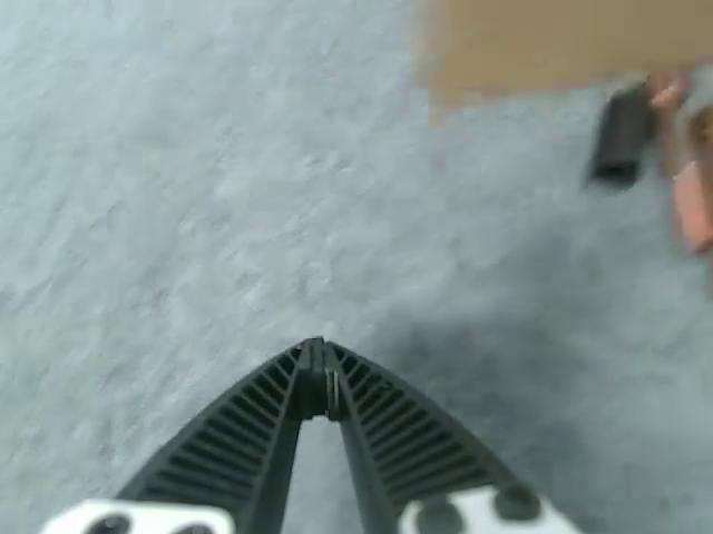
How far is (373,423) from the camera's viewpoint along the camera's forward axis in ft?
0.316

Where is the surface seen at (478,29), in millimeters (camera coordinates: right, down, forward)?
(49, -94, 199)

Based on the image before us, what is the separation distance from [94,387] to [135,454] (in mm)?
34

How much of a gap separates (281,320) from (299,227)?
0.141ft

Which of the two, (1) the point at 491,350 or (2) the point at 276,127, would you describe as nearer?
(1) the point at 491,350

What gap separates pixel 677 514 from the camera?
14.9cm

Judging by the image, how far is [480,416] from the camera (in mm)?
170

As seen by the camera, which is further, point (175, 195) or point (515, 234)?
point (175, 195)

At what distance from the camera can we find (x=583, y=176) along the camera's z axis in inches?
8.05

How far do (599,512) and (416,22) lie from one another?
0.763 ft

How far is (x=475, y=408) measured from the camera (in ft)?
0.564

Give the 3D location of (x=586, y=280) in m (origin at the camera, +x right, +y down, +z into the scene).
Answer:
(0.085, 0.005, 0.185)

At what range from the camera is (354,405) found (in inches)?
4.02

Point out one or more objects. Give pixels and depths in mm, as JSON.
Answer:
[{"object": "bolt", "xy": [689, 199], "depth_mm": 184}, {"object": "loose sleeve", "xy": [621, 134], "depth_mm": 192}]

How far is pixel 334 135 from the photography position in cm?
23.7

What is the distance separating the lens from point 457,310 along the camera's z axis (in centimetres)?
18.8

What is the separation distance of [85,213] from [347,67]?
5.77 inches

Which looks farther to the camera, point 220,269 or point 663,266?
point 220,269
